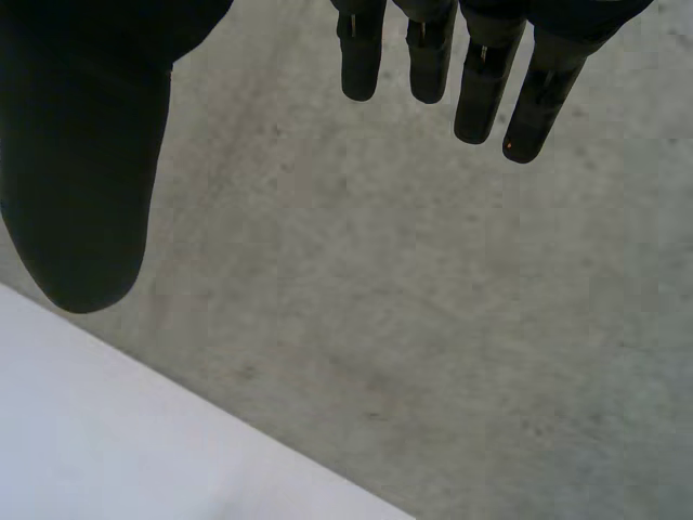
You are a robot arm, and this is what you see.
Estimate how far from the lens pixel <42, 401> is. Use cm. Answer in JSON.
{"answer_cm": 51.4}
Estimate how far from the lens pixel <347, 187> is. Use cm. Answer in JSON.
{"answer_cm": 64.7}
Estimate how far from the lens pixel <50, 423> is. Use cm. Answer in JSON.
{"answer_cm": 48.9}
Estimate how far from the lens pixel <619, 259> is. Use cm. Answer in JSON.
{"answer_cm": 61.9}
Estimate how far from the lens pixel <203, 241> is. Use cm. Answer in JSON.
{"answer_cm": 66.7}
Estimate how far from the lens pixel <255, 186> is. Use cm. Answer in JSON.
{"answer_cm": 65.7}
